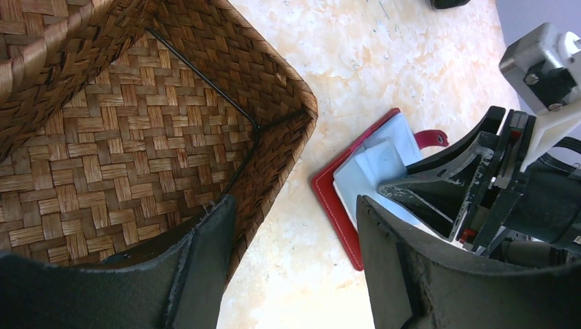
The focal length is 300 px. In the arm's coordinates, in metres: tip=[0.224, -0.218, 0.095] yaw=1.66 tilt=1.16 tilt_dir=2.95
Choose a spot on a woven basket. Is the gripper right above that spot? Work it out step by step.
Woven basket: at (127, 142)
Spot straight below the gripper: (232, 209)
Offset right in the image ≈ -0.074 m
Offset up in the image ≈ 0.039 m
Image right, in the arm's axes = (cos(yaw), sin(yaw)) = (cos(1.66), sin(1.66)) = (-0.089, 0.996)
Image up, in the arm's axes = (-sin(yaw), cos(yaw)) = (-0.996, -0.089)
Move = offset right * image right + offset up * image up = -0.074 * (-0.089, 0.996) + 0.039 * (-0.996, -0.089) = (-0.032, -0.077) m
Target = tip + move = (0.224, -0.218) + (-0.032, -0.077) = (0.192, -0.295) m
Length of the move = sqrt((-0.032)^2 + (-0.077)^2) = 0.083 m
Lined up (within 0.02 m)? 0.083 >= 0.02, so no
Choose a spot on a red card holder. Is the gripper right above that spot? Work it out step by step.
Red card holder: at (428, 137)
Spot straight below the gripper: (232, 209)
Offset right in the image ≈ 0.220 m
Offset up in the image ≈ 0.088 m
Image right, in the arm's axes = (cos(yaw), sin(yaw)) = (cos(1.66), sin(1.66)) = (-0.089, 0.996)
Image up, in the arm's axes = (-sin(yaw), cos(yaw)) = (-0.996, -0.089)
Move = offset right * image right + offset up * image up = 0.220 * (-0.089, 0.996) + 0.088 * (-0.996, -0.089) = (-0.107, 0.211) m
Target = tip + move = (0.224, -0.218) + (-0.107, 0.211) = (0.117, -0.007) m
Length of the move = sqrt((-0.107)^2 + 0.211^2) = 0.237 m
Lined up (within 0.02 m)? 0.237 >= 0.02, so no
